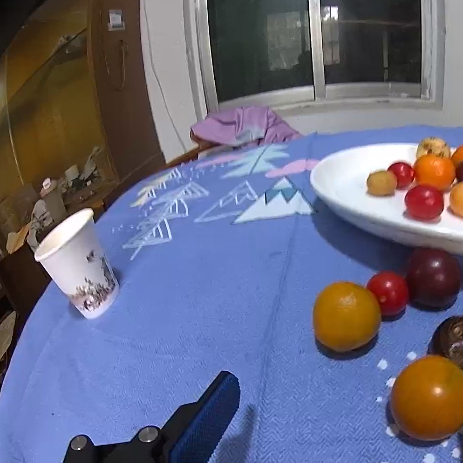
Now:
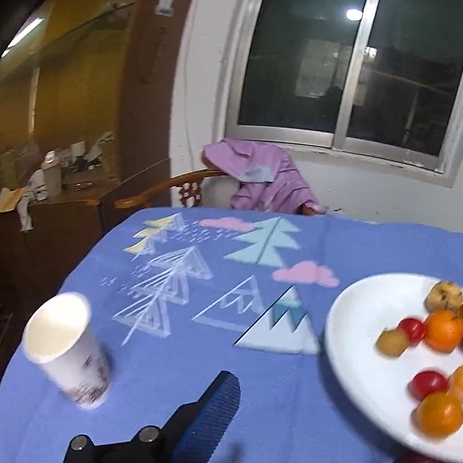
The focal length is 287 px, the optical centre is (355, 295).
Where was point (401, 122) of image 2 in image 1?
[377, 62]
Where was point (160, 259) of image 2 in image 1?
[162, 198]
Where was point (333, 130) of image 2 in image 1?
[312, 82]
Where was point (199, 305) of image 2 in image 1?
[198, 212]
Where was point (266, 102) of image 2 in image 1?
[240, 77]
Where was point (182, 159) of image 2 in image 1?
[174, 149]
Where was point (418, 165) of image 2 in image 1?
[403, 95]
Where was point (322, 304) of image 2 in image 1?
hidden
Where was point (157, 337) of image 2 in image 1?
[162, 243]
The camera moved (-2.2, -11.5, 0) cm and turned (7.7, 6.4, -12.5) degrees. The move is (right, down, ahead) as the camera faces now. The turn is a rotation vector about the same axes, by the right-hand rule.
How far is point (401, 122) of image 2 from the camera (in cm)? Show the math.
Match in image 1: (377, 62)
Lens distortion: too large to triangulate
Depth ≈ 120.8 cm
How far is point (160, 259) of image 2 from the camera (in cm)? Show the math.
Match in image 1: (162, 198)
Lens distortion: too large to triangulate
Depth ≈ 33.4 cm
